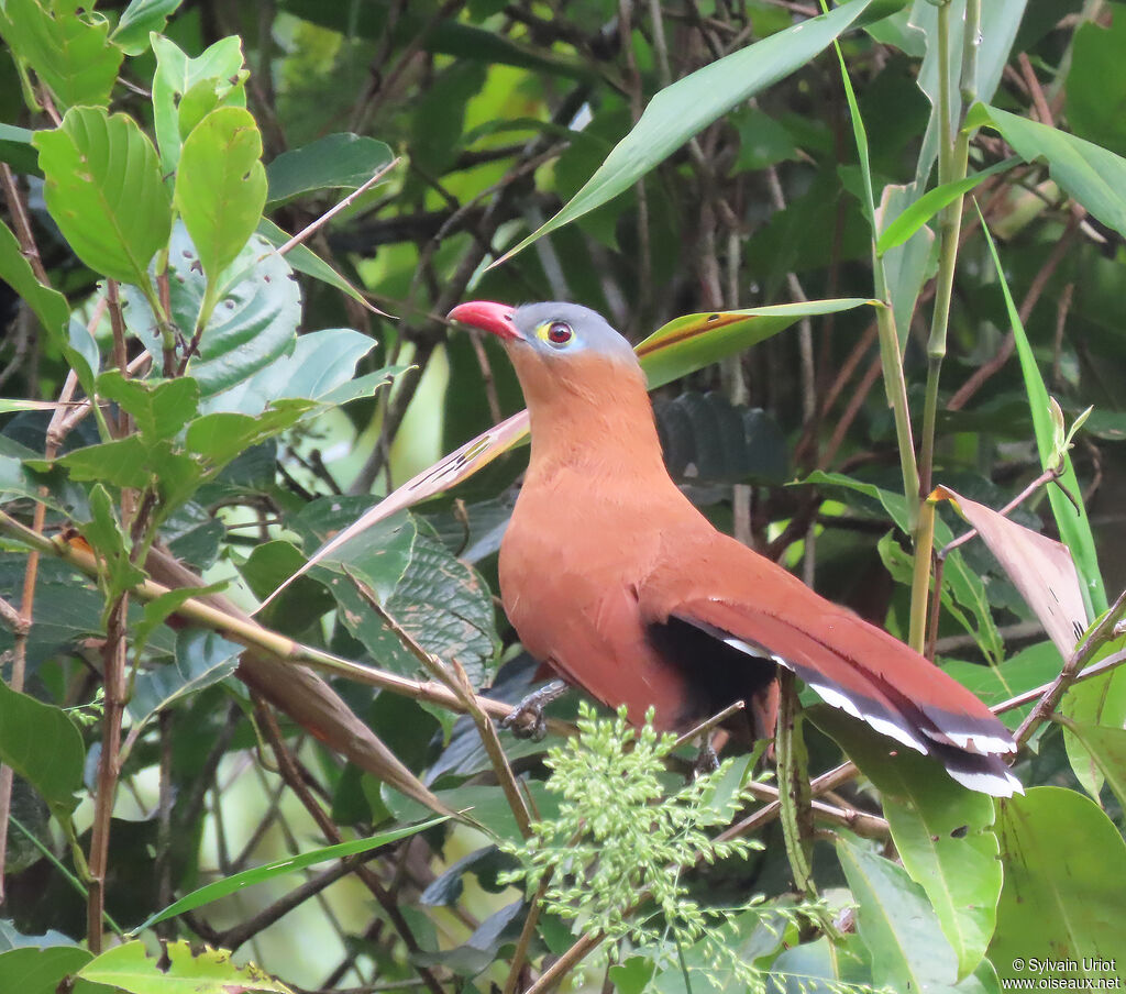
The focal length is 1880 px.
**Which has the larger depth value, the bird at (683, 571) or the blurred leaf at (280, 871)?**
bird

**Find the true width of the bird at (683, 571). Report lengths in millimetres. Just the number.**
74

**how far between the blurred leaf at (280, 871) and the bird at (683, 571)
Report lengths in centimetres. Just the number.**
18.8

